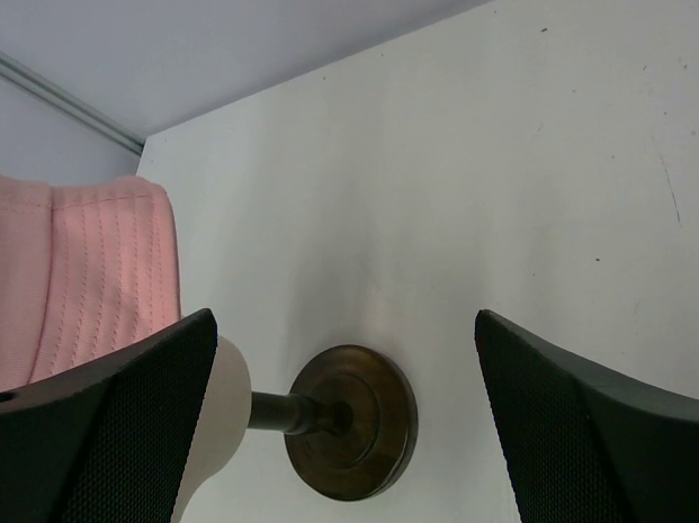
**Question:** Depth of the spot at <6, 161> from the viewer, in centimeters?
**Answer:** 75.8

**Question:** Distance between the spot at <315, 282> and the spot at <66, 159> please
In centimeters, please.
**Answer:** 62.0

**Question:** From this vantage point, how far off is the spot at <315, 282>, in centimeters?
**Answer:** 55.7

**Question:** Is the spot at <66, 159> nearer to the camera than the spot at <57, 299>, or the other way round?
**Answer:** spot at <57, 299>

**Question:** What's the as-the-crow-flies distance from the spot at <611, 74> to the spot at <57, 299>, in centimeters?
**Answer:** 51.0

